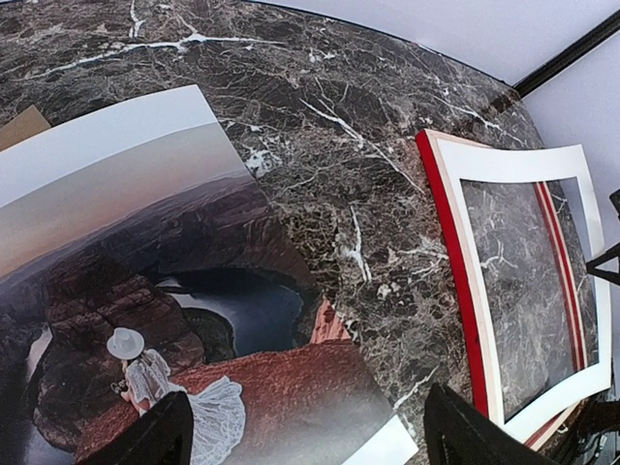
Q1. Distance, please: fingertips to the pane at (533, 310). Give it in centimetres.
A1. 44.9 cm

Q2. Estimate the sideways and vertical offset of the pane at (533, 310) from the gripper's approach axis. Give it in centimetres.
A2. right 33.0 cm, down 17.3 cm

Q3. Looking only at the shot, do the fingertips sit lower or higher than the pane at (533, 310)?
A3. lower

